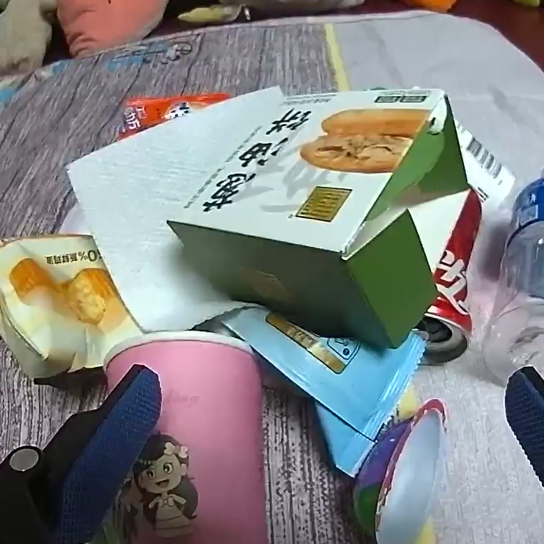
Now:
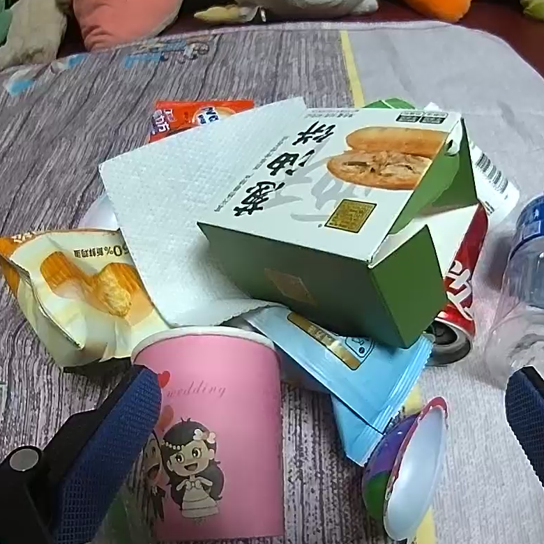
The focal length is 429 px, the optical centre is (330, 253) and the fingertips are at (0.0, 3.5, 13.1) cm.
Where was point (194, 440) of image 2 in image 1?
[165, 455]
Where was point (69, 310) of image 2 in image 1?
[34, 319]
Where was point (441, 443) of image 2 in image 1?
[439, 448]
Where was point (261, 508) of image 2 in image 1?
[241, 527]
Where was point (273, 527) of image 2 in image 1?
out of view
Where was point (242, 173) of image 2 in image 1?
[214, 166]
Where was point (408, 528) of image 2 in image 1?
[405, 542]
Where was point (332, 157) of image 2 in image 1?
[306, 143]
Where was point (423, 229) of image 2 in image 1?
[404, 214]
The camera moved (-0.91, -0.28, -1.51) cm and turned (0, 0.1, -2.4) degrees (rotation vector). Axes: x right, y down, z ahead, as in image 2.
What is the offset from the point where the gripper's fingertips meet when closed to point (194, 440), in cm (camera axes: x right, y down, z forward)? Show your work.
Match in image 1: (165, 455)
Lens distortion: too large to triangulate
Depth by eye ≈ 14.4 cm
Right of the camera ≈ -5.1 cm
Down from the camera ≈ 7.0 cm
Offset = (right, down, depth) - fingertips = (-5.1, 7.0, 14.4) - (0.0, 3.5, 13.1) = (-5.1, 3.5, 1.3) cm
Between the fingers? no
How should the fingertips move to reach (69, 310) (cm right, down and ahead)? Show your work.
Match in image 1: (34, 319)
Lens distortion: too large to triangulate
Depth by eye ≈ 15.8 cm
Right of the camera ≈ -11.2 cm
Down from the camera ≈ 2.4 cm
Offset = (right, down, depth) - fingertips = (-11.2, 2.4, 15.8) - (0.0, 3.5, 13.1) = (-11.2, -1.1, 2.7) cm
Between the fingers? no
